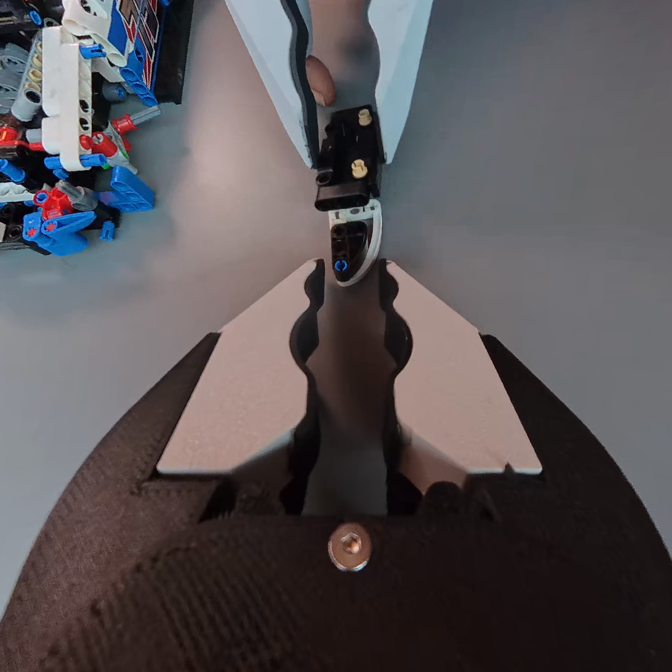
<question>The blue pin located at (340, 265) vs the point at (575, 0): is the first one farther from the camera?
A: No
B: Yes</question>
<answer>A</answer>
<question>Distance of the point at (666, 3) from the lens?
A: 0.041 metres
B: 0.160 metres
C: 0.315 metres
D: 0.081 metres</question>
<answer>B</answer>
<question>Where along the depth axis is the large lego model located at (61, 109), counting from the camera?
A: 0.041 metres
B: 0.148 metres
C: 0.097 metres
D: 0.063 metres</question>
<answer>B</answer>
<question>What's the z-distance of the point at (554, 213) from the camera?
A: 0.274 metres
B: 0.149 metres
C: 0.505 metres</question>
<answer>B</answer>
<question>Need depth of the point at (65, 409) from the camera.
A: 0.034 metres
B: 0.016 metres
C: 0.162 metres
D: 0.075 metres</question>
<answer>C</answer>
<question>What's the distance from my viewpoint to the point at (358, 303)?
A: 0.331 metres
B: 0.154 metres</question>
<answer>B</answer>
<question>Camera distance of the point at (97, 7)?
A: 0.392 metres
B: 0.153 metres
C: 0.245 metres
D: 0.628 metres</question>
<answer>B</answer>
